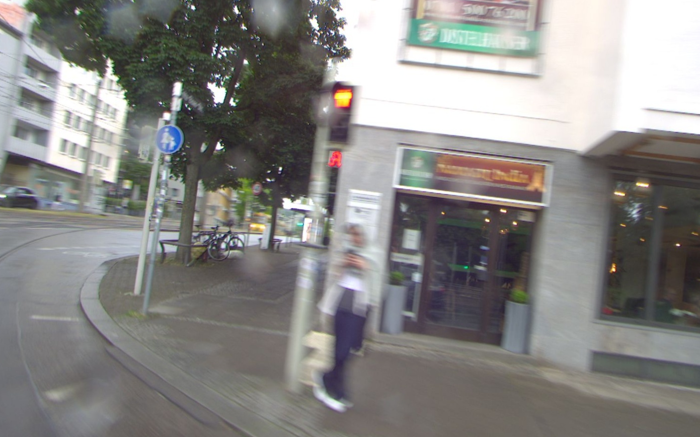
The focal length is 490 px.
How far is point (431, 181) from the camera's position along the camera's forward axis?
7501 mm

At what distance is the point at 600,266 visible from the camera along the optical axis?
23.1ft

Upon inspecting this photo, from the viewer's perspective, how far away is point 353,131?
4583 millimetres

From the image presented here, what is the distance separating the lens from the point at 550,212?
721 centimetres

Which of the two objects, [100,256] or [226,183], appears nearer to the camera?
[100,256]

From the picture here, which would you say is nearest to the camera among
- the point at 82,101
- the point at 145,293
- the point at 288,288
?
the point at 145,293

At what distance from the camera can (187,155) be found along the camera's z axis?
14263mm

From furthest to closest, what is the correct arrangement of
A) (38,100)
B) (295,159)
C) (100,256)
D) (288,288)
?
1. (38,100)
2. (295,159)
3. (100,256)
4. (288,288)

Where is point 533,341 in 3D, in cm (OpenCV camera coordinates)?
(272, 175, 705)

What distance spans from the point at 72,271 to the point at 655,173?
11.3 metres

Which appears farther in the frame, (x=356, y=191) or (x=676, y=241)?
(x=676, y=241)

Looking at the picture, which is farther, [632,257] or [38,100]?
[38,100]

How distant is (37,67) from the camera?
4849cm

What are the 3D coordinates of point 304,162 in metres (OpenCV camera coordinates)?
(-2.15, -2.60, 23.87)

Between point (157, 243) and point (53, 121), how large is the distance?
1414 inches

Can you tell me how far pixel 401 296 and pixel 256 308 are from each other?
271 centimetres

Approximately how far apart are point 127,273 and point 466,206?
7.69 meters

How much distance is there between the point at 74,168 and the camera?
53.1 m

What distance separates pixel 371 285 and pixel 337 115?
1564mm

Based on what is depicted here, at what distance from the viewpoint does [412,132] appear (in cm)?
756

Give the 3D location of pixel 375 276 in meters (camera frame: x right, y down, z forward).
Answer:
(0.24, 0.51, 4.40)

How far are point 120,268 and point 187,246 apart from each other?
6.68 ft

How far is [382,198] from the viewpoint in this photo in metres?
7.54
